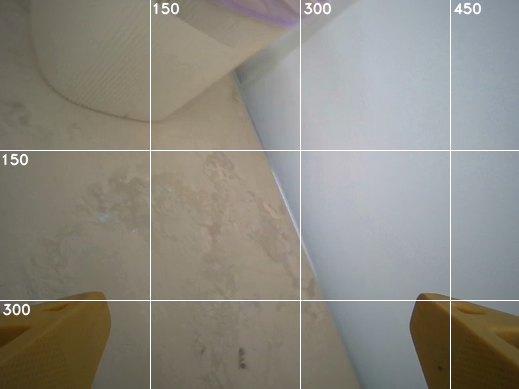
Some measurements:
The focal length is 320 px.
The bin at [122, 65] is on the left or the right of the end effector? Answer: Left
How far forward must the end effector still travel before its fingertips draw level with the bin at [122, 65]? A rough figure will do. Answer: Around 33cm
